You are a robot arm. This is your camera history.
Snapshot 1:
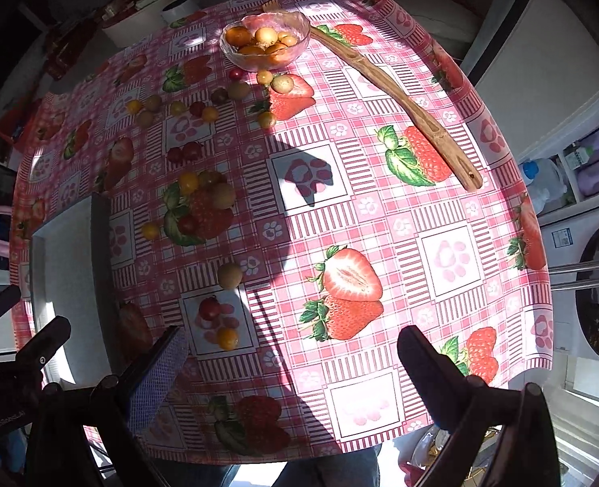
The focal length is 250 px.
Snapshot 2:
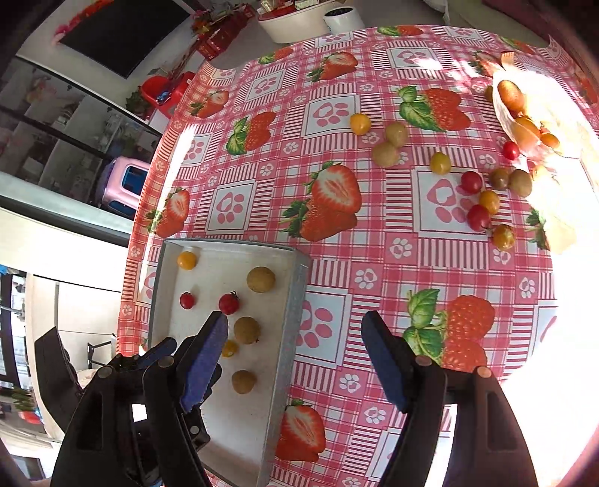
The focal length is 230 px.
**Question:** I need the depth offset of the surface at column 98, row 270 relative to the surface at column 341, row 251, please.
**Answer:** 78.9 centimeters

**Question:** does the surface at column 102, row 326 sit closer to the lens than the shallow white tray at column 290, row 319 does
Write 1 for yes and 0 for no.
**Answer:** 0

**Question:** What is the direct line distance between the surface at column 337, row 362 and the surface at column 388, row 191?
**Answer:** 16.3 centimeters

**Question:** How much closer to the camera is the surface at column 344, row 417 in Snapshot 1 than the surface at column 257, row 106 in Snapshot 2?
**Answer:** 10.6 centimeters

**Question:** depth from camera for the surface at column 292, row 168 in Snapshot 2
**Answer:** 25.2 centimeters

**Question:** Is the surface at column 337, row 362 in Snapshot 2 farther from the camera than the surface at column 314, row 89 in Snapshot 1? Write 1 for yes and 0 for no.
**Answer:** 0

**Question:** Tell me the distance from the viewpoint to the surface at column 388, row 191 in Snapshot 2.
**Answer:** 19.7 centimeters

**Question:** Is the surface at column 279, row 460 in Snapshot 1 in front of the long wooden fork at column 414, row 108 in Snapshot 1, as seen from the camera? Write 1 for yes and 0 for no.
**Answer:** 1

